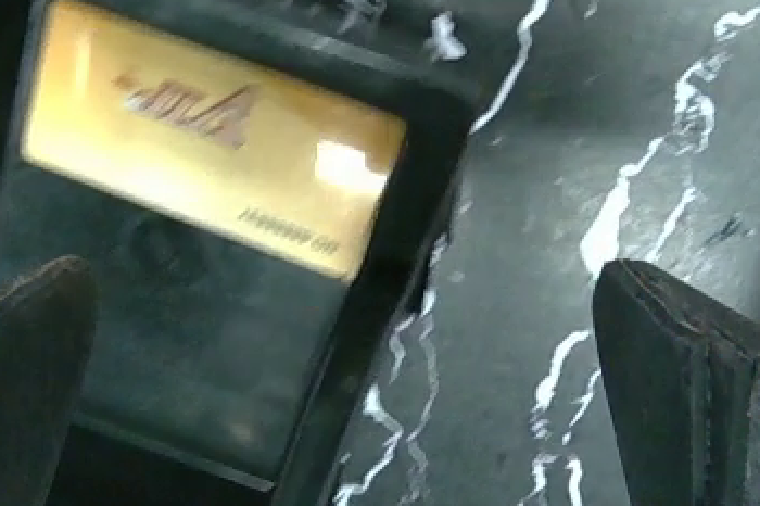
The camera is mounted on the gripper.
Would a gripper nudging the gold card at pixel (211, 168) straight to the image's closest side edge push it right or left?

left

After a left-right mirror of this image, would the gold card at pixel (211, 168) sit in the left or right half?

right

